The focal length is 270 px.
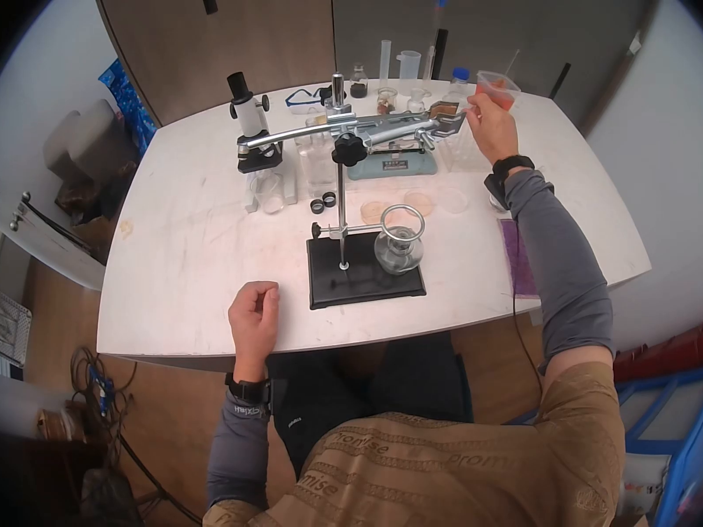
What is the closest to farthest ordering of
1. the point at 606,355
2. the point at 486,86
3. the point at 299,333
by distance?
1. the point at 606,355
2. the point at 299,333
3. the point at 486,86

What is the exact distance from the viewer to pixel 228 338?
0.429m

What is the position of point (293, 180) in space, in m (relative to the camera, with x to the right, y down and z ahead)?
(-0.122, -0.173, 0.533)

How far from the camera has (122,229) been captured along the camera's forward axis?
0.555 metres

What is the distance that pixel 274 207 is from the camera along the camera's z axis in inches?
20.79

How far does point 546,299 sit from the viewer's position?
289mm

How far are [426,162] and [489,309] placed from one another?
1.082ft

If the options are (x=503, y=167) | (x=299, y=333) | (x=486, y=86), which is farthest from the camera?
(x=486, y=86)

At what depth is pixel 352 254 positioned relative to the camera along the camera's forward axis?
50.8 centimetres

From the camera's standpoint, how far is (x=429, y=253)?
18.68 inches

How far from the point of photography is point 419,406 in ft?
1.760

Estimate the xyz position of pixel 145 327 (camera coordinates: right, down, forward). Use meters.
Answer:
(-0.443, 0.131, 0.440)

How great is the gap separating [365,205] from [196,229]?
1.234 ft

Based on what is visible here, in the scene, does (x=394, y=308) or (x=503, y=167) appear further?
(x=394, y=308)

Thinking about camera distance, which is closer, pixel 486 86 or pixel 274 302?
pixel 274 302

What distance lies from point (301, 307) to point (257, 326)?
9.5 centimetres

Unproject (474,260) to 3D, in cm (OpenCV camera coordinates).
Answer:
(22.8, -0.6, 46.7)

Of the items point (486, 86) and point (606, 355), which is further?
point (486, 86)

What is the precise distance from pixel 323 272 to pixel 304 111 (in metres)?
0.453

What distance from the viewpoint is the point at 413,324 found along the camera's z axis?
43.2 cm

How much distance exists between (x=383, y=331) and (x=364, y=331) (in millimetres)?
31

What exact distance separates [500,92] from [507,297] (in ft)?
1.963

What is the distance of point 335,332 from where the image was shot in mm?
431
